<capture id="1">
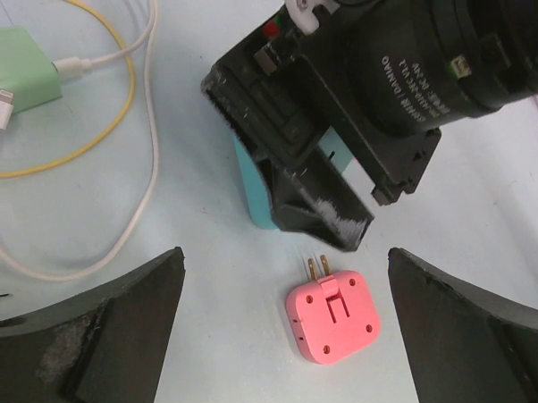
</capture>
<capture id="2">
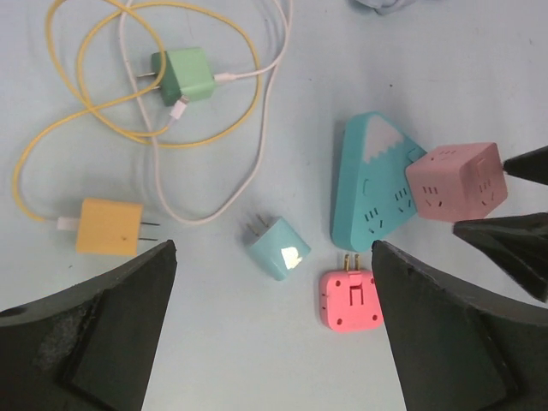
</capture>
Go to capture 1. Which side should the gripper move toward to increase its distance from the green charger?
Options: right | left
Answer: right
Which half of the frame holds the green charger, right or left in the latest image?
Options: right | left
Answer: left
